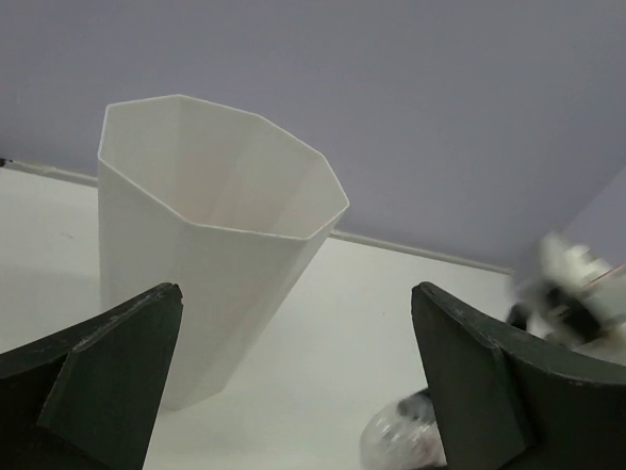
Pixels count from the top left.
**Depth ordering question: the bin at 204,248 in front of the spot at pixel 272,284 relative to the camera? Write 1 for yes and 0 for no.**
1

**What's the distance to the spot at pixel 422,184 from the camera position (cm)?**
85.4 centimetres

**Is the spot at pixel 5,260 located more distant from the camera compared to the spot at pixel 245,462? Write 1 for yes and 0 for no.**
1

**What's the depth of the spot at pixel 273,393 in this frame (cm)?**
52.4 centimetres

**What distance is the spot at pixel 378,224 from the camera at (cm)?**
90.6 centimetres

